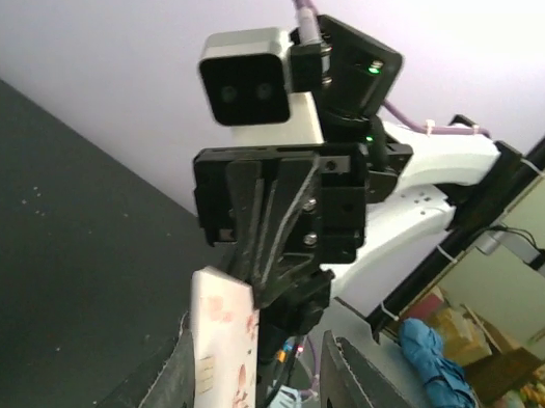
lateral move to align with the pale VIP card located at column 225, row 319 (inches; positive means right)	-0.4
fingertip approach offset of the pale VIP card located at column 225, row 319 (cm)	3.0
